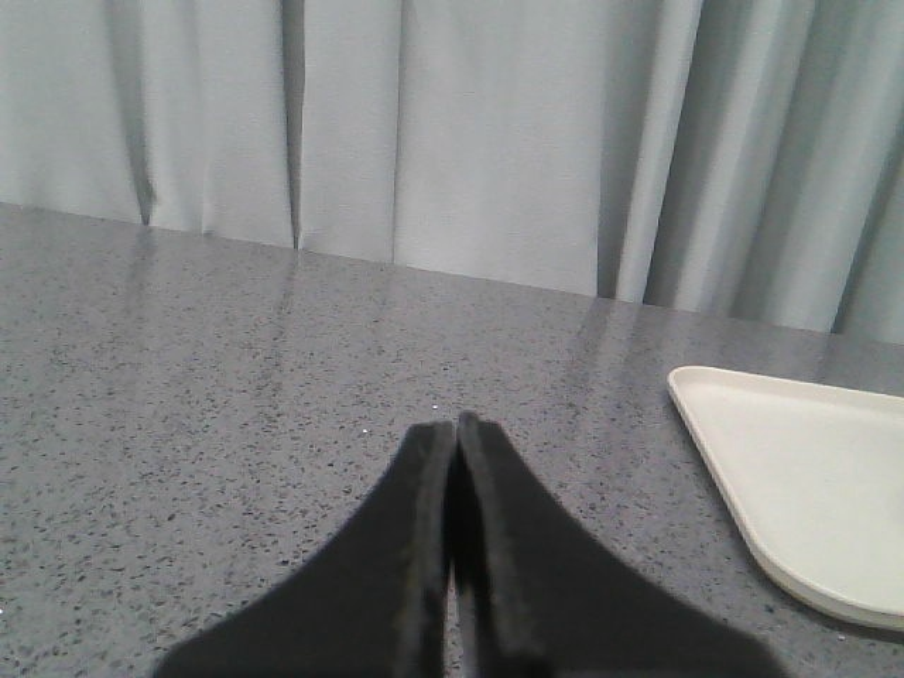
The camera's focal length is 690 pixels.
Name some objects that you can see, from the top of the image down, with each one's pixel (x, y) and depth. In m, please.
- white curtain: [739, 158], 0.605 m
- white tray: [811, 476], 0.357 m

